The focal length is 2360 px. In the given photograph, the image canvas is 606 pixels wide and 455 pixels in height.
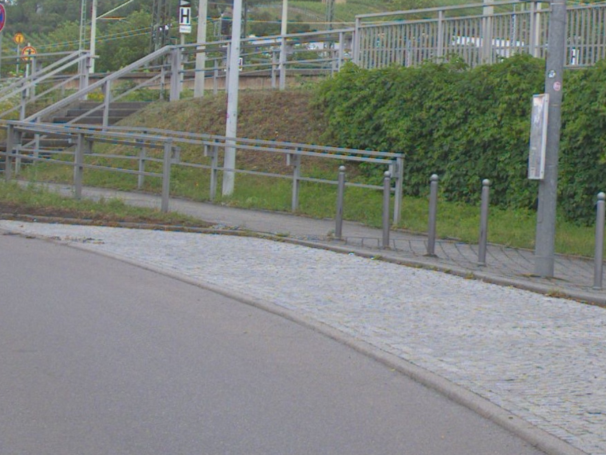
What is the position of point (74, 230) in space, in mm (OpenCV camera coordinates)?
(-2821, 45, 29218)

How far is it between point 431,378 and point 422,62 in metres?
25.2

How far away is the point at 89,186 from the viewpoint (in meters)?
38.1

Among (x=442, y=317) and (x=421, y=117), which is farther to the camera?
(x=421, y=117)

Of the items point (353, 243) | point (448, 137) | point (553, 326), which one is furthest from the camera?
point (448, 137)

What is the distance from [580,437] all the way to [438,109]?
26.2 metres

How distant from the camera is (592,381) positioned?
1397 centimetres

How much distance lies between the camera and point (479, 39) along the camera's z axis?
37786 millimetres

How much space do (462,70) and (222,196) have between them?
434cm

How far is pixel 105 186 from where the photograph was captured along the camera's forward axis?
127 feet

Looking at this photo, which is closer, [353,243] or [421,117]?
[353,243]

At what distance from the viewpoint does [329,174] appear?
37776mm

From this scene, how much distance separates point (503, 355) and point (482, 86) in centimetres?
2140

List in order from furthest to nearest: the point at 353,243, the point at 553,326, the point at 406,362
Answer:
the point at 353,243, the point at 553,326, the point at 406,362

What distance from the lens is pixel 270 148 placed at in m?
39.1

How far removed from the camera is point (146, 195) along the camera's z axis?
36.8m

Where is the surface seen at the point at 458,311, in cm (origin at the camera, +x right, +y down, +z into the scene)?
(123, 66, 1870)

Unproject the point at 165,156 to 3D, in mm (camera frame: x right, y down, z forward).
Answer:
(-2260, -1161, 38944)

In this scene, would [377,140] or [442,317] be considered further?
[377,140]

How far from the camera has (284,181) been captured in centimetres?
3782

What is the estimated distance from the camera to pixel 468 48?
38.0m

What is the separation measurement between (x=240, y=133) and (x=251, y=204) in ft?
14.1

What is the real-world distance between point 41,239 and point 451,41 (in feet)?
40.5
